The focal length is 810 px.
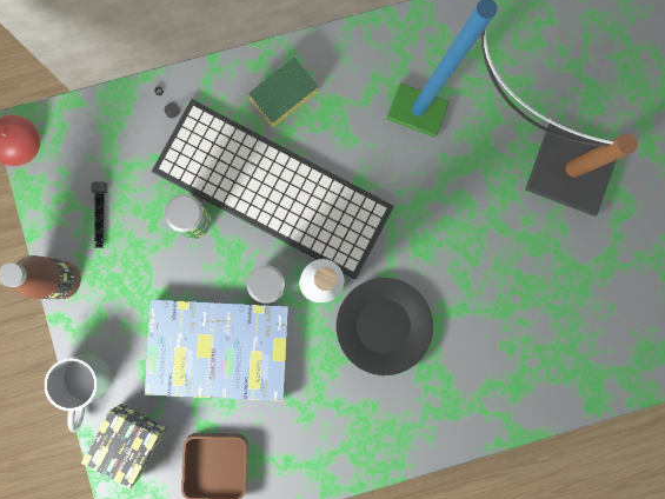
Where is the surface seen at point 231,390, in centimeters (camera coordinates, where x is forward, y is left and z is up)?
(120.7, 15.1, -21.1)

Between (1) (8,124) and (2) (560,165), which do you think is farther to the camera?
(2) (560,165)

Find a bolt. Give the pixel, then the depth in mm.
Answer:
[99,210], 1228 mm

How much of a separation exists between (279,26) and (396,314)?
0.982 meters

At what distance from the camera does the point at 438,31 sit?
50.97 inches

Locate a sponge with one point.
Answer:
(283, 92)

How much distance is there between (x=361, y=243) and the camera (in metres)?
1.249

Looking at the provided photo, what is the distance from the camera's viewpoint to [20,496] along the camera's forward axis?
2.051 meters

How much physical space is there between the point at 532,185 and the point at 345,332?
0.373 metres

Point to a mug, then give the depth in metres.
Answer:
[77,385], 1.224 metres

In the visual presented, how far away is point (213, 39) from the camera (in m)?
1.918

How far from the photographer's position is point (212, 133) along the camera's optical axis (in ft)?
4.091

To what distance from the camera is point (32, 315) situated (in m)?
2.082

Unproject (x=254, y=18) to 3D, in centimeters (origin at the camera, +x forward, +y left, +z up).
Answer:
(185.9, 17.9, 53.3)

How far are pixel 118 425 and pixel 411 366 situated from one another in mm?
442

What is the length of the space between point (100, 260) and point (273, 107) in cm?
35.6

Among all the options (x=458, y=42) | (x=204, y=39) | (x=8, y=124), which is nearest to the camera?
(x=458, y=42)

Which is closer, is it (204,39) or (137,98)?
(137,98)

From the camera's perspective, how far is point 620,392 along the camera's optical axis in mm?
1273

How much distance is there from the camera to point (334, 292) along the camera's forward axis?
1.101 m

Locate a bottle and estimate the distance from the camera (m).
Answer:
[41, 278], 1.072 m
